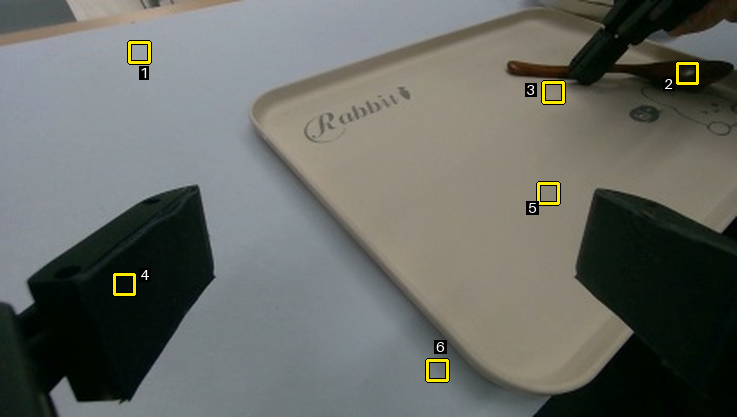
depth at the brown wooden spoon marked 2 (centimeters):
31.3
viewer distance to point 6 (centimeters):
16.1
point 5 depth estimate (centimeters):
23.5
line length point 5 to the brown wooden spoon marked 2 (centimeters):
20.1
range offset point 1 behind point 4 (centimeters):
29.4
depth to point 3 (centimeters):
31.8
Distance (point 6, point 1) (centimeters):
38.3
